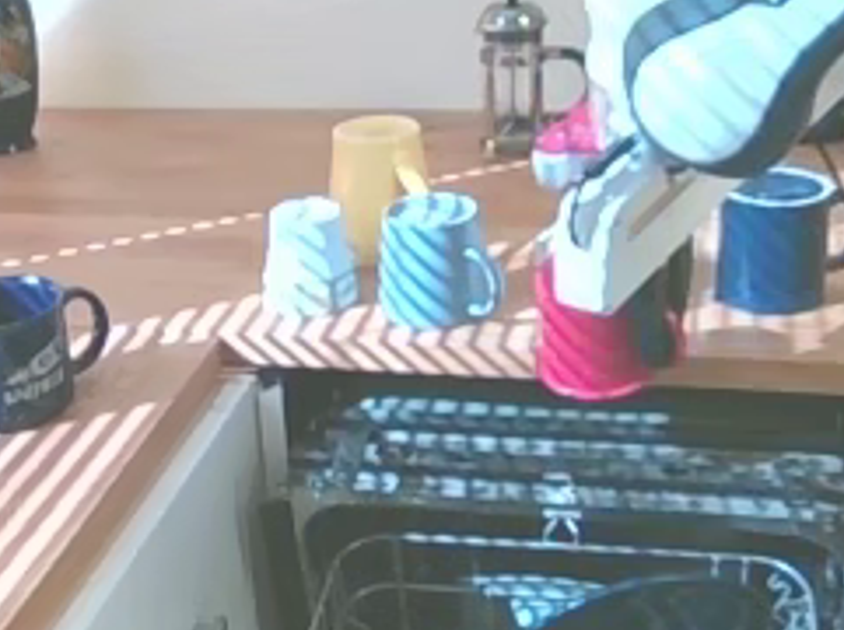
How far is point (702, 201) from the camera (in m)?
0.895
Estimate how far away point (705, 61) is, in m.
0.664
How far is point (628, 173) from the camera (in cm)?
82.9
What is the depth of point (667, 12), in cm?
67.9
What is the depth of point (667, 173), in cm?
84.2
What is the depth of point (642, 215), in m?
0.844
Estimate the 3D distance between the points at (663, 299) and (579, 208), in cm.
14.0
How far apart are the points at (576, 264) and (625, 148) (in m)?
0.074
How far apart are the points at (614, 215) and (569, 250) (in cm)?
3.5
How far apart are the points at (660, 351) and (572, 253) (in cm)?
15.7
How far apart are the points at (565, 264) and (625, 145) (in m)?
0.078
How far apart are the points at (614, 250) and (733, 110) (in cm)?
17.1
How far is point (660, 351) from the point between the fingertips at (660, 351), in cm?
1.5
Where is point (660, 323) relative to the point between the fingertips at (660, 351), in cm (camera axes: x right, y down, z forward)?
-0.9, -2.0, -3.5
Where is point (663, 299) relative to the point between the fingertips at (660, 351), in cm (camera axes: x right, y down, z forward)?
-1.0, -3.6, -4.7
